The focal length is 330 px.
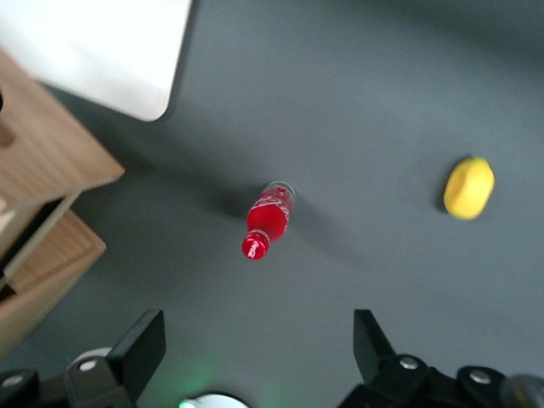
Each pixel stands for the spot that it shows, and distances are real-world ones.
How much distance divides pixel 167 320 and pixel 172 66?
1.538ft

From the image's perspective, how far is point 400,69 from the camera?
1.457 ft

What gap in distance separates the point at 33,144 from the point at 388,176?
438mm

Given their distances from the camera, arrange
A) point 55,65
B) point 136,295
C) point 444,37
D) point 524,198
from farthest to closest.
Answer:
point 136,295, point 55,65, point 524,198, point 444,37

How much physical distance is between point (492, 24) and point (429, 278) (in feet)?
1.219

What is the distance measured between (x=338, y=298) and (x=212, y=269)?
23.1cm

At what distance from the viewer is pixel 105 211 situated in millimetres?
590

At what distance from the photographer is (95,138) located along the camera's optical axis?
547mm

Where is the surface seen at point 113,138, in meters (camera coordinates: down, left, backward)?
(-0.109, 0.271, -0.542)

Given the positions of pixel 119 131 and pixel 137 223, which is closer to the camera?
pixel 119 131

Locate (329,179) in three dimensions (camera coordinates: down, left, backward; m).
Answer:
(-0.038, -0.082, -0.508)

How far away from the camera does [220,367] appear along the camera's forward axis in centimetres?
66.5

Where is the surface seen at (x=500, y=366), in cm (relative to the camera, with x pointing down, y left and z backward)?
(28.4, -39.1, -56.6)

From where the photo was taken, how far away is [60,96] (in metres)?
0.533

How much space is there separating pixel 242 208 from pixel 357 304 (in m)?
0.260

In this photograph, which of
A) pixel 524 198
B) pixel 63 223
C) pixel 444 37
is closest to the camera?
pixel 444 37

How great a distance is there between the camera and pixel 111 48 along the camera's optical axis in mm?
495

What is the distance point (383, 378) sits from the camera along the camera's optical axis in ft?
0.298

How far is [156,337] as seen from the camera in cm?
13.4

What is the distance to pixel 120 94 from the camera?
0.514 m

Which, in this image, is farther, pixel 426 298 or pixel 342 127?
pixel 426 298

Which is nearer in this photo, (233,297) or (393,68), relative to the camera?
(393,68)

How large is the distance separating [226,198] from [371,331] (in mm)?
445
